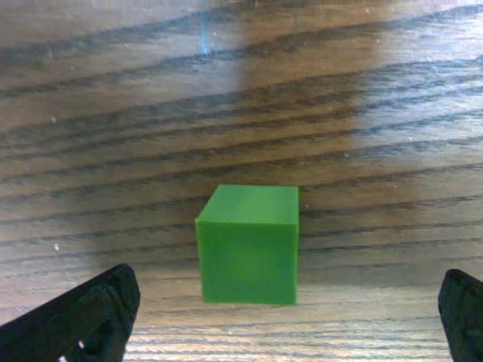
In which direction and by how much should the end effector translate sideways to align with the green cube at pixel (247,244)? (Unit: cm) About 1.0cm to the left.
